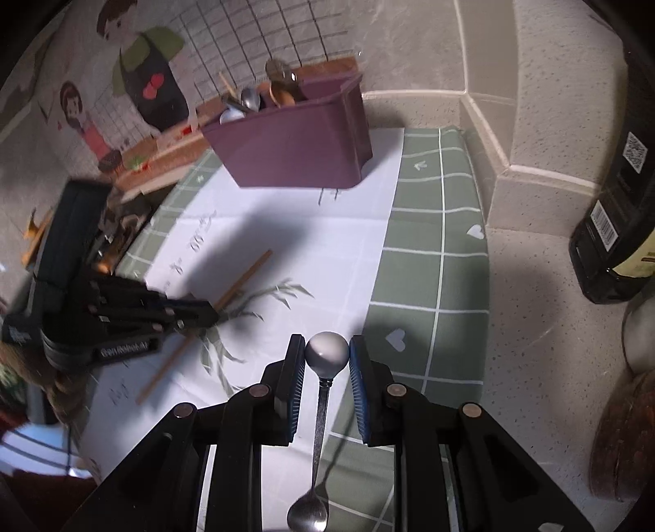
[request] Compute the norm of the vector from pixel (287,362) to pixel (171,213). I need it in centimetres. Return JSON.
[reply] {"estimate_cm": 35.9}
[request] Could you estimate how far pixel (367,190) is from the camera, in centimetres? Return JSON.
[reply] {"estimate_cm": 24.5}
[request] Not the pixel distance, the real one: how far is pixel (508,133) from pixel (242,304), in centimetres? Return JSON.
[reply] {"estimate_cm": 26.3}
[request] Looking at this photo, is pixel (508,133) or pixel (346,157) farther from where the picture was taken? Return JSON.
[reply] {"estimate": "pixel (346,157)"}
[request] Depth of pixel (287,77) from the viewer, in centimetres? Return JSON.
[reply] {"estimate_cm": 21.3}
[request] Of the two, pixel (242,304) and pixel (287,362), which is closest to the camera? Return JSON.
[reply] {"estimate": "pixel (287,362)"}
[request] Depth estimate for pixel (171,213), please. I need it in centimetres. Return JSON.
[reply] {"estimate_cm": 33.4}
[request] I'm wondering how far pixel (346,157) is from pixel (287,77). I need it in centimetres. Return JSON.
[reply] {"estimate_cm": 12.6}
